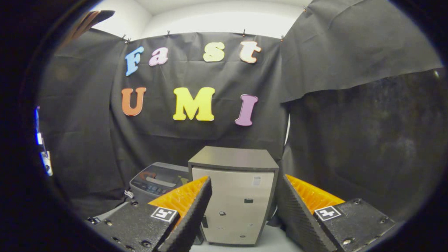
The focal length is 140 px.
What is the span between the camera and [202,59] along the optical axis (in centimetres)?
110.3

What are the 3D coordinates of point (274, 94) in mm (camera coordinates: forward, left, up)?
(1102, -411, 309)

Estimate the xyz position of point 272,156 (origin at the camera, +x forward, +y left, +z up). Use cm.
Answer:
(116.0, -41.8, -30.8)

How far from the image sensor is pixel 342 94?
1.437ft

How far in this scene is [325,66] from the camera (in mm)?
445

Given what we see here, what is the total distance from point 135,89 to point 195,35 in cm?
83.7

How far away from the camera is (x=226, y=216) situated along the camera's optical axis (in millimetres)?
643

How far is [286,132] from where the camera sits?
1.113 m

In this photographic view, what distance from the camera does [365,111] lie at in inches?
12.33

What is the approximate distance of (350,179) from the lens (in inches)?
14.24

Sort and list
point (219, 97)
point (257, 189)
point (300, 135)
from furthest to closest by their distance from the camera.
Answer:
point (219, 97) > point (300, 135) > point (257, 189)

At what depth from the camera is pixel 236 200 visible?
0.611 metres

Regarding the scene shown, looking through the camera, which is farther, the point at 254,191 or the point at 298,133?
the point at 298,133

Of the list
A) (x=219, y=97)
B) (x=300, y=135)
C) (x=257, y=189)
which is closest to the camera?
(x=257, y=189)

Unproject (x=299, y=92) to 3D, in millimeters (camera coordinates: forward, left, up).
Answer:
(734, -446, 234)

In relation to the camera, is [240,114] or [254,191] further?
[240,114]

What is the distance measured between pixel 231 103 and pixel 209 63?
45.7 cm

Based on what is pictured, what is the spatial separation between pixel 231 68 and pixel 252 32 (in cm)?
50.0

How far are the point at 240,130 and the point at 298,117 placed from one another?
1.614ft

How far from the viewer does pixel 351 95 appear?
0.376 meters

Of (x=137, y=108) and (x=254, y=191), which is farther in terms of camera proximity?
(x=137, y=108)

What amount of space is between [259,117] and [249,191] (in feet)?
2.427

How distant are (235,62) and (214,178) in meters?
1.022
